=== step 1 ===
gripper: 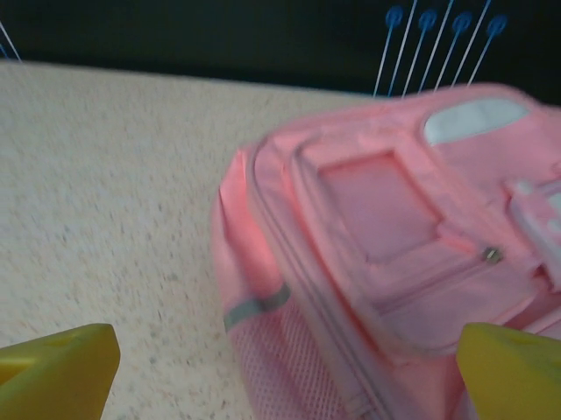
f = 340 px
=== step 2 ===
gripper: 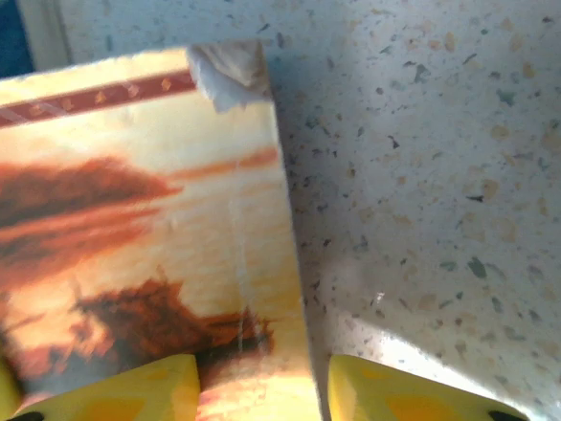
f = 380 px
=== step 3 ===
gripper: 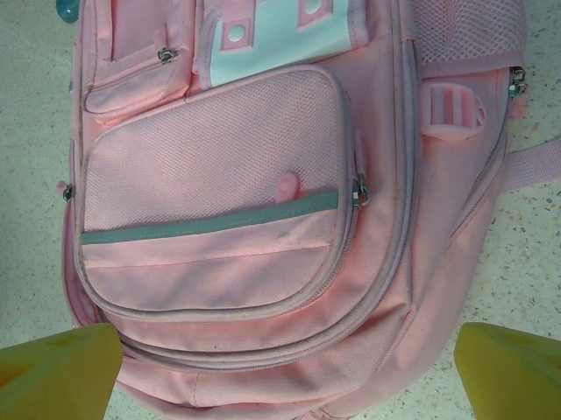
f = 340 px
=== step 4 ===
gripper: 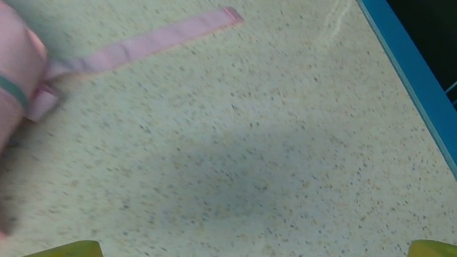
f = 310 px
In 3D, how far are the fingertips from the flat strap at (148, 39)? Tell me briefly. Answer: Estimated at 28.8 cm.
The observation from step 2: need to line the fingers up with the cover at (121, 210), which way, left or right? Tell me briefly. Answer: That's left.
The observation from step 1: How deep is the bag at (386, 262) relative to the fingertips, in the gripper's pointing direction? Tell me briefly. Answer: Roughly 10.3 cm ahead of the tips.
